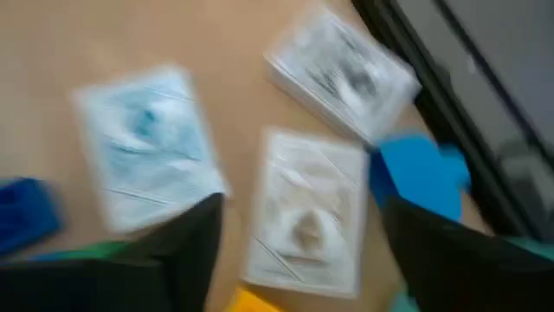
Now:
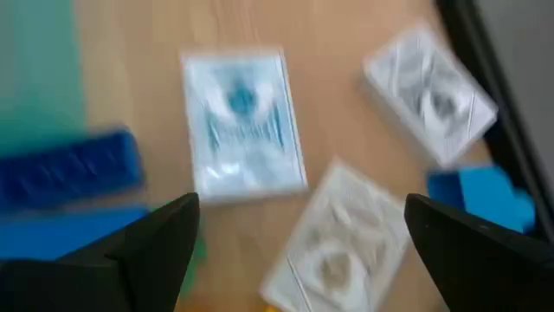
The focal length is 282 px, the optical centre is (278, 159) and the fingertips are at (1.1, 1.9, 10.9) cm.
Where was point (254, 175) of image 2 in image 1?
[172, 193]
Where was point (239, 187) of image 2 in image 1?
[158, 209]
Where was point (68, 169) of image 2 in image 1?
out of view
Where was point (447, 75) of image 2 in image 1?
[359, 51]
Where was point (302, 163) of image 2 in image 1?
[223, 170]
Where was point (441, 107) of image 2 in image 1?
[362, 85]
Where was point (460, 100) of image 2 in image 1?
[379, 75]
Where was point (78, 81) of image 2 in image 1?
out of view
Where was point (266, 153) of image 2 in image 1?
[182, 169]
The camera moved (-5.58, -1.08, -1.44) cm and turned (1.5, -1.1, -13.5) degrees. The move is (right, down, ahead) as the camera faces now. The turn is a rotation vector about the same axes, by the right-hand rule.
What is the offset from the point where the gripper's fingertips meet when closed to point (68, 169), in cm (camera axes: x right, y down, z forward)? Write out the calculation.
Match in image 1: out of view, so can't triangulate
Estimated depth ≈ 15.3 cm
Right of the camera = (x - centre x) · depth / focal length = (68 - 278) · 15.3 / 282 = -11.4 cm
Down from the camera = (y - centre y) · depth / focal length = (169 - 159) · 15.3 / 282 = 0.5 cm
Offset = (right, down, depth) - fingertips = (-11.4, 0.5, 15.3) - (1.1, 1.9, 10.9) = (-12.5, -1.4, 4.4) cm
Between the fingers? no
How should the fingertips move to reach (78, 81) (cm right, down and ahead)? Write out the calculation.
Match in image 1: out of view, so can't triangulate
Estimated depth ≈ 18.0 cm
Right of the camera = (x - centre x) · depth / focal length = (78 - 278) · 18.0 / 282 = -12.8 cm
Down from the camera = (y - centre y) · depth / focal length = (81 - 159) · 18.0 / 282 = -5.0 cm
Offset = (right, down, depth) - fingertips = (-12.8, -5.0, 18.0) - (1.1, 1.9, 10.9) = (-13.9, -6.9, 7.1) cm
Between the fingers? no
